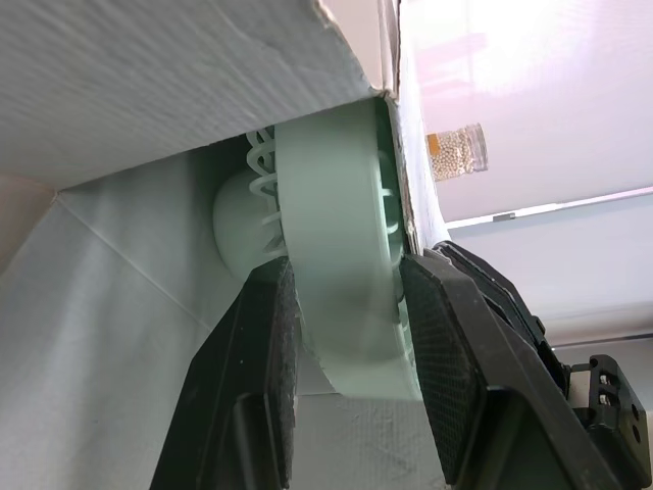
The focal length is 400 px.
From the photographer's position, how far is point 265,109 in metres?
0.07

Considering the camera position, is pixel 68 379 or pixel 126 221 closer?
pixel 68 379

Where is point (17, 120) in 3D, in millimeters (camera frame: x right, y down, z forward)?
(-51, -21, 66)

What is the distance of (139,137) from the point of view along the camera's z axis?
7.6 centimetres

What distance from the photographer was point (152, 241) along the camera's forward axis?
12.1 centimetres

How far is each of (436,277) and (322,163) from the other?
3.3 cm

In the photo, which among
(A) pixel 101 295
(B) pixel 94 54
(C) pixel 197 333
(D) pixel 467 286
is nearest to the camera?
(B) pixel 94 54

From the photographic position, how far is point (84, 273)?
3.82 inches

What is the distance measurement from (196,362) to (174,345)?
0.200ft

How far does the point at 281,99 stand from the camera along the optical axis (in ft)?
0.21

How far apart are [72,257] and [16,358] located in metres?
0.03

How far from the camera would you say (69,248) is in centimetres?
9.5

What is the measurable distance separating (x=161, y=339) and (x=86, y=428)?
3.0cm

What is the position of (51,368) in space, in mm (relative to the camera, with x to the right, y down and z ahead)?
(-59, 26, 86)

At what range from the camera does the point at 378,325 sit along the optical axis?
0.329 ft

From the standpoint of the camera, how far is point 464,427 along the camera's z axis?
0.203ft

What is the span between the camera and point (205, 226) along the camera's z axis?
0.489ft

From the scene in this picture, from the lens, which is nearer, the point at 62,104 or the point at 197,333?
the point at 62,104

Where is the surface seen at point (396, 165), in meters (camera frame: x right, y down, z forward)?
(0.014, -0.017, 0.086)

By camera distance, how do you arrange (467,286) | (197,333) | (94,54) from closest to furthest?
(94,54) → (467,286) → (197,333)

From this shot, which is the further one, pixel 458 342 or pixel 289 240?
pixel 289 240

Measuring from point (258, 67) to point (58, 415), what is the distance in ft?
0.27

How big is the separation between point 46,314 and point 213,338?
0.05m
